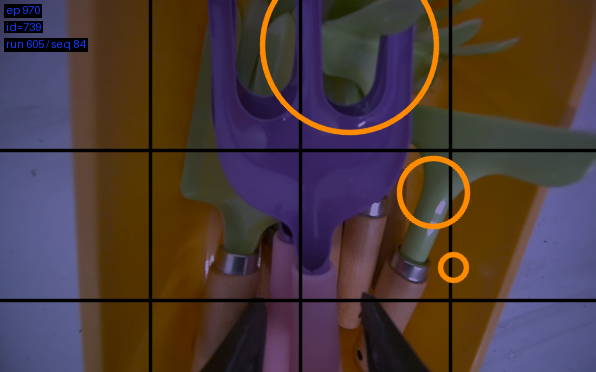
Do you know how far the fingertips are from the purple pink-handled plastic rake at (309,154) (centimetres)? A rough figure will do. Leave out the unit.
7
